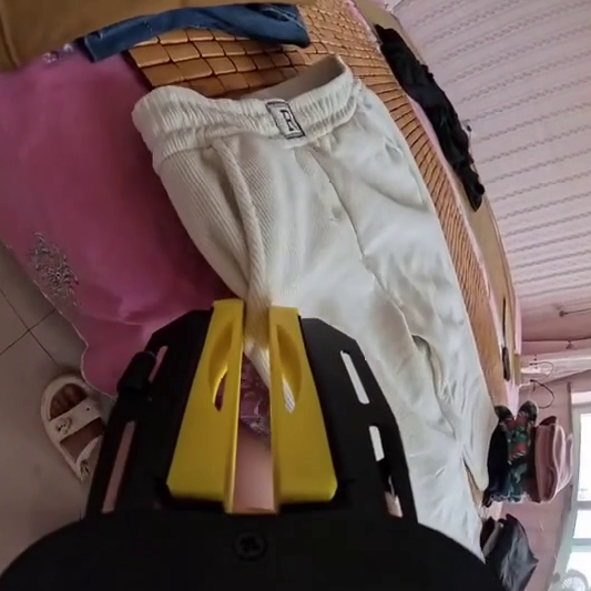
How much distance separates the camera from the point at (4, 445)? -> 15.1in
How much distance separates the camera from the point at (148, 446)? -> 2.5in
How much distance separates the camera from the point at (449, 213)? -> 30.3in
How much distance separates the camera from the point at (10, 471)? -> 14.8in
How much distance separates the camera from the point at (42, 180)? -> 6.5in
